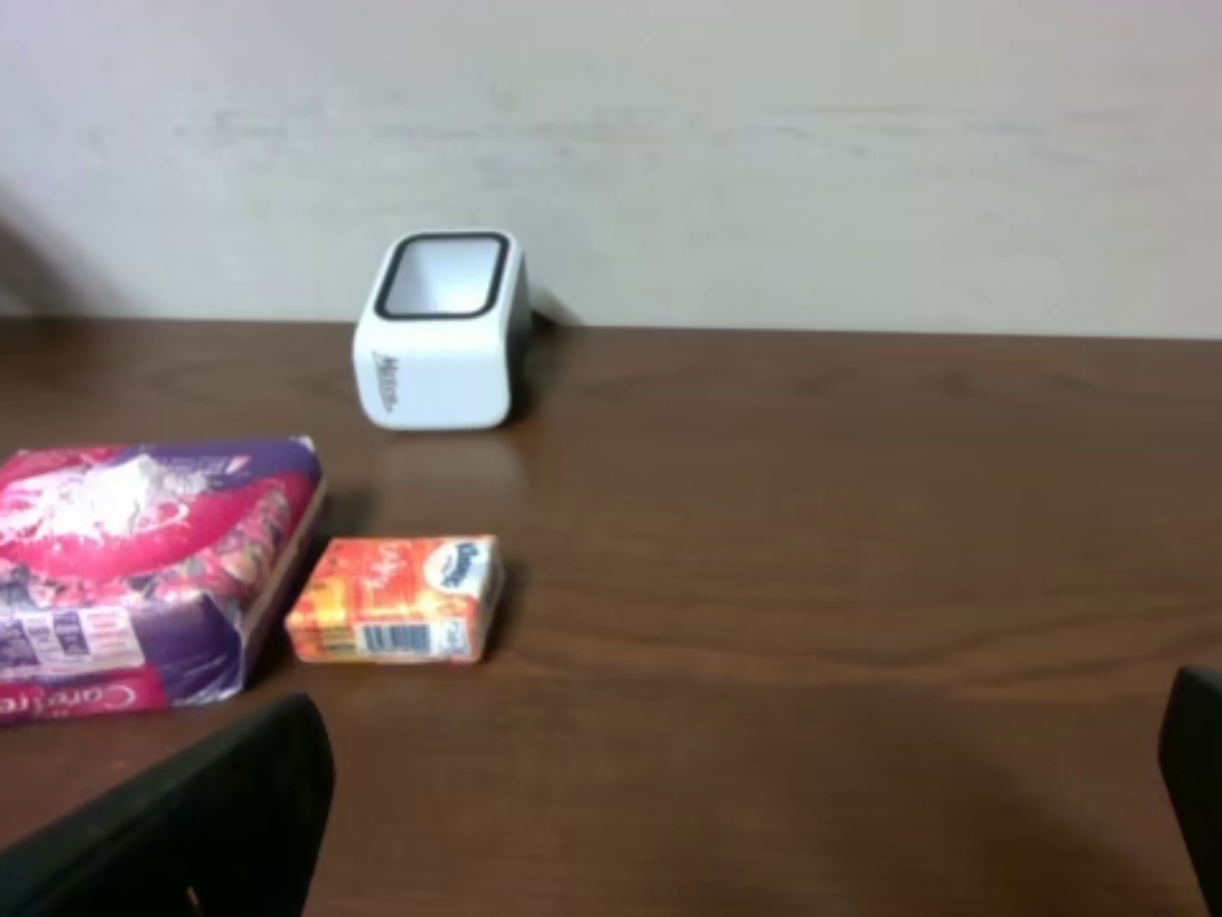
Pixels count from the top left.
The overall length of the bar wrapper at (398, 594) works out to 2.9 inches.
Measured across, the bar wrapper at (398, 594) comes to 2.0 inches.
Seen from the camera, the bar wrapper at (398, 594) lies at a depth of 12.4 inches.
